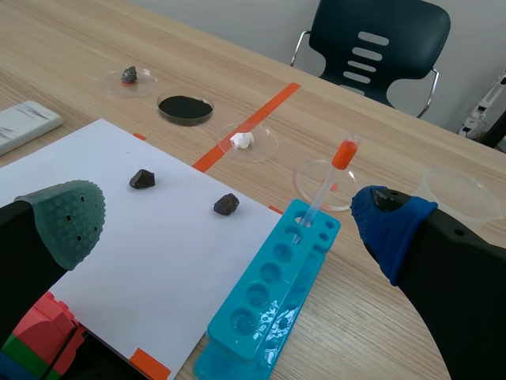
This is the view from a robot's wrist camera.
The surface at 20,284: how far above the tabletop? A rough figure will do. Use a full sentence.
Relative to the tabletop, the height of the surface at 20,284 is 204 millimeters.
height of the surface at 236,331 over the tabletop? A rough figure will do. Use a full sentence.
Relative to the tabletop, the height of the surface at 236,331 is 70 millimeters.
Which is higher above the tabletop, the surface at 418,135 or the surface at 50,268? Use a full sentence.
The one that's higher is the surface at 50,268.
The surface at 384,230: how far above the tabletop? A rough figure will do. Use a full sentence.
The surface at 384,230 is 216 millimeters above the tabletop.
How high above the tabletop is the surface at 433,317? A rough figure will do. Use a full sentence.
Relative to the tabletop, the height of the surface at 433,317 is 215 millimeters.
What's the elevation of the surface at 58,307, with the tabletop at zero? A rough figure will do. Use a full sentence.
Relative to the tabletop, the height of the surface at 58,307 is 37 millimeters.
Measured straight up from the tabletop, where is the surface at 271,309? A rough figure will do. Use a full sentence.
Relative to the tabletop, the height of the surface at 271,309 is 72 millimeters.
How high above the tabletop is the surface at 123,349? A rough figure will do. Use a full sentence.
The surface at 123,349 is 0 millimeters above the tabletop.
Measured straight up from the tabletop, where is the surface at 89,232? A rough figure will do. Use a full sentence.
Relative to the tabletop, the height of the surface at 89,232 is 196 millimeters.
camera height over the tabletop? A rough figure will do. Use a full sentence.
The camera is 290 millimeters above the tabletop.
